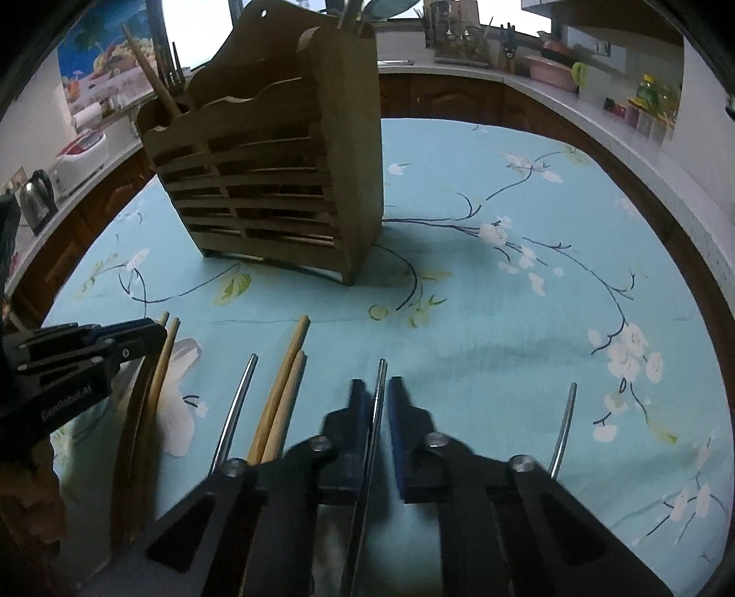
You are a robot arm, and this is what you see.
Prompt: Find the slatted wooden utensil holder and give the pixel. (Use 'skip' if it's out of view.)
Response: x=276, y=184

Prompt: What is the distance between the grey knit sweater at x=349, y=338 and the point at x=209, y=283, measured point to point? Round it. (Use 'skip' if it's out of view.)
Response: skip

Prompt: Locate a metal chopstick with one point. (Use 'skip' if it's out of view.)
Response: x=234, y=413

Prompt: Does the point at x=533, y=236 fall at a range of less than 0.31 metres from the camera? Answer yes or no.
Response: yes

